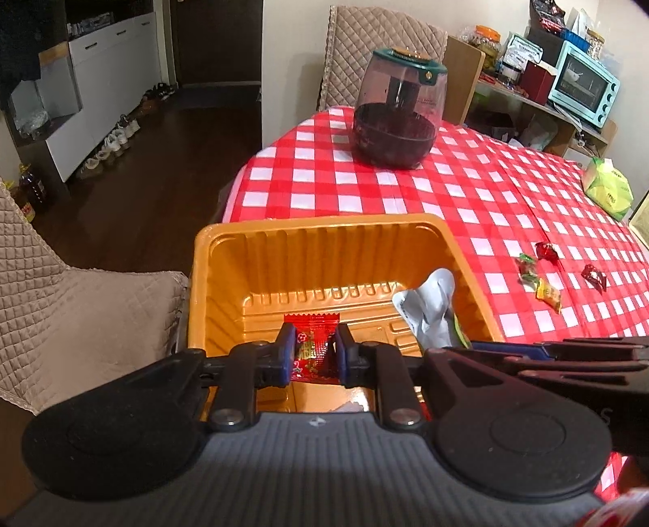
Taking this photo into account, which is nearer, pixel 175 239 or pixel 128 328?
pixel 128 328

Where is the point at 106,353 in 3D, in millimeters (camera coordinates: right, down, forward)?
(-452, 210, 510)

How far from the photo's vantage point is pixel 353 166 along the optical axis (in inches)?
16.46

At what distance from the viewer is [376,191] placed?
1.252 feet

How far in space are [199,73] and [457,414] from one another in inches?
127.45

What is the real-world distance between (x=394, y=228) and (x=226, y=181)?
143.8 cm

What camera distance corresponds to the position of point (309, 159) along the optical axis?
42.0 cm

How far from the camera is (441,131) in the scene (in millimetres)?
547

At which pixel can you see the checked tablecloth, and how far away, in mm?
(467, 191), 415 mm

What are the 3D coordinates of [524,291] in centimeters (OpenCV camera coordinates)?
(25.1, 4.2, 30.0)

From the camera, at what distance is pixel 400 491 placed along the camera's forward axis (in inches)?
1.52

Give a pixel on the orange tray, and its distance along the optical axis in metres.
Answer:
[227, 260], 0.237 metres

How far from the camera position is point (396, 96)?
0.338m

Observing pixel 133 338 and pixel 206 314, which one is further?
pixel 133 338

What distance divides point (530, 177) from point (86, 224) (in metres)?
1.847

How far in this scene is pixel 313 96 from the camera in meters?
1.254

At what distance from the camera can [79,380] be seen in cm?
45.8

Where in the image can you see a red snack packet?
(310,345)

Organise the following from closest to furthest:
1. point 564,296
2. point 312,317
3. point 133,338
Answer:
point 312,317
point 564,296
point 133,338

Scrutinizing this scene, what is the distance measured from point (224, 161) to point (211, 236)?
158.9cm
